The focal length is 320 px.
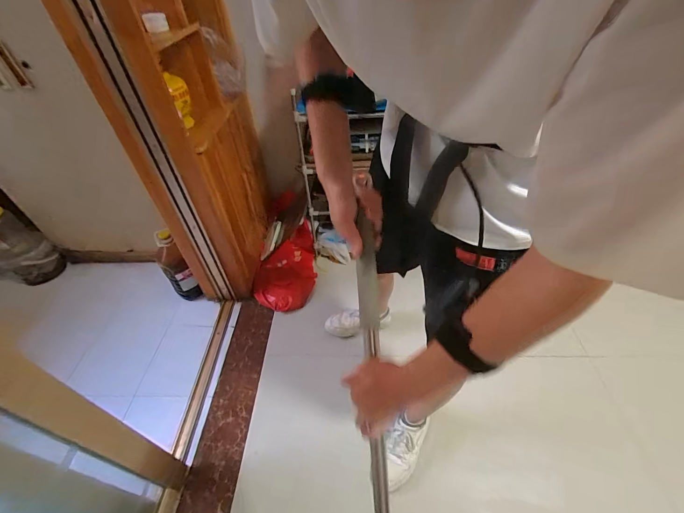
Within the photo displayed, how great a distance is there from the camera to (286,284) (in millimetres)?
1406

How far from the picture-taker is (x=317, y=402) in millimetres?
1214

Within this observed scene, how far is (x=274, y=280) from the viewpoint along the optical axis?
144.0cm

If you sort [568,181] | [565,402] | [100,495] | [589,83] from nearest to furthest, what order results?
1. [589,83]
2. [568,181]
3. [100,495]
4. [565,402]

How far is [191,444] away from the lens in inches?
39.44

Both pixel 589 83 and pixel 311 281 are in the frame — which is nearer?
pixel 589 83

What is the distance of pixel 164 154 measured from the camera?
89.8cm

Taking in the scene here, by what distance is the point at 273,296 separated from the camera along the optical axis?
1.381 metres

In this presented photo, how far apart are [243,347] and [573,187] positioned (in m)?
1.244

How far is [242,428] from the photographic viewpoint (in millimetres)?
1035

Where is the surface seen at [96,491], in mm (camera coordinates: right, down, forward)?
(-634, 607, 818)

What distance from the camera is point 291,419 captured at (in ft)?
3.725

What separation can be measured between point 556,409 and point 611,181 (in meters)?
1.222

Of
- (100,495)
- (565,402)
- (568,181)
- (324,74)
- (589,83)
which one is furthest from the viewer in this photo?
(565,402)

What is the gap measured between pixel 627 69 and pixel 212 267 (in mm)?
1291

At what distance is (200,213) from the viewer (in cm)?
105.3

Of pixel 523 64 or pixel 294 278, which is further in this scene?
pixel 294 278

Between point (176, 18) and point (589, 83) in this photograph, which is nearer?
point (589, 83)

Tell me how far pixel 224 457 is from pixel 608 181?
115.7 cm

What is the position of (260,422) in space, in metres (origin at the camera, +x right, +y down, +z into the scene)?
(-0.276, 0.562, 1.070)

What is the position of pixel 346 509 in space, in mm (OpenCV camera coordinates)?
(15, 791, 987)

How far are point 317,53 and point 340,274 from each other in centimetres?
116.1

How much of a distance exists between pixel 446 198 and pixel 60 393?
1.612 metres
